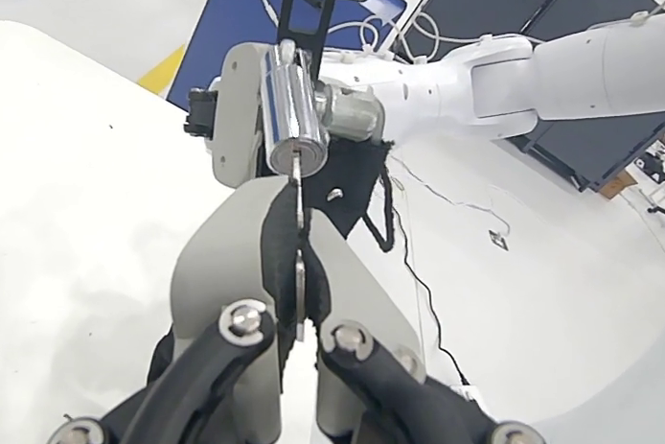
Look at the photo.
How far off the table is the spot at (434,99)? ~27.5 cm
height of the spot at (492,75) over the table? ~32.0 cm
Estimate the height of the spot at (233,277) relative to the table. ~31.1 cm
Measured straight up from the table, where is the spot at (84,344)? ~0.0 cm
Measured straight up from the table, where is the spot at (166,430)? ~31.0 cm
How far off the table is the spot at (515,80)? ~33.1 cm
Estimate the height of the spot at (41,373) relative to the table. ~0.0 cm
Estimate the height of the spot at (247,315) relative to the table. ~31.6 cm
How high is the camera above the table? ~38.3 cm
